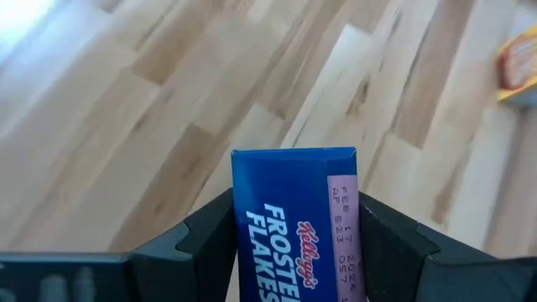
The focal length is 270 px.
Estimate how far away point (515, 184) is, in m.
0.287
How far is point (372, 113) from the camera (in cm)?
29.0
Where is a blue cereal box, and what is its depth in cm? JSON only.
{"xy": [295, 220], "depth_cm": 8.0}
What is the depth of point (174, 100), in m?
0.270
